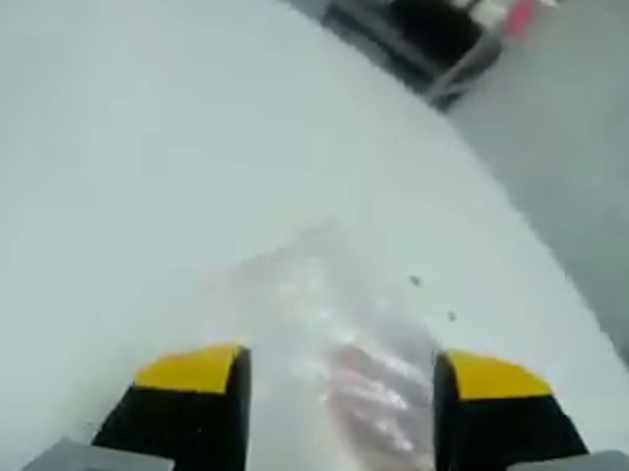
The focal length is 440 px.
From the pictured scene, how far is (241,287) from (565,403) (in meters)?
0.316

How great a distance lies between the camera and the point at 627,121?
191.2 centimetres

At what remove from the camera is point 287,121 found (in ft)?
0.976

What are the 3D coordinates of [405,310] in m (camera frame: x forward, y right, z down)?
(0.242, 0.050, 0.043)

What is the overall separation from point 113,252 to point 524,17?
2.640 metres

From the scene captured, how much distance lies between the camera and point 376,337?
20.5cm

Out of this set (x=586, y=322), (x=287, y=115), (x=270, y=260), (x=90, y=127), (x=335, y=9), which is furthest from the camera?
(x=335, y=9)

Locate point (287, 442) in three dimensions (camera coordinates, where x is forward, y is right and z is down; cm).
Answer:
(13.2, -0.9, 6.8)

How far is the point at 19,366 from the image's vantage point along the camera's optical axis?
0.088 m

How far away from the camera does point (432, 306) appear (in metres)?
0.269

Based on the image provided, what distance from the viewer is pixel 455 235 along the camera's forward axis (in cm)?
39.8

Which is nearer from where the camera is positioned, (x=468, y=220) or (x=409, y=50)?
(x=468, y=220)

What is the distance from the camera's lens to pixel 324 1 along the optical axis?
1.829 m

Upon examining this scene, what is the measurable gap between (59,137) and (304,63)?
1.078 feet

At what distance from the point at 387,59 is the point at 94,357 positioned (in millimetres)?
2459

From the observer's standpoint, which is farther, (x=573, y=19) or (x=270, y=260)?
(x=573, y=19)

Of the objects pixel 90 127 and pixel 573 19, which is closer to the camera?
pixel 90 127

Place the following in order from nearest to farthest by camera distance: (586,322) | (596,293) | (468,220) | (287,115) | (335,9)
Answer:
(287,115) < (468,220) < (586,322) < (596,293) < (335,9)

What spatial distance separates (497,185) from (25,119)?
84.8 cm

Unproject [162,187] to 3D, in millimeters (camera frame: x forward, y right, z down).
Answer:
(168, -60, -17)

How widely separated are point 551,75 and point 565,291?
6.609ft

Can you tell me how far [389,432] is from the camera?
166 millimetres

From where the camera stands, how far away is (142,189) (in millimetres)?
159
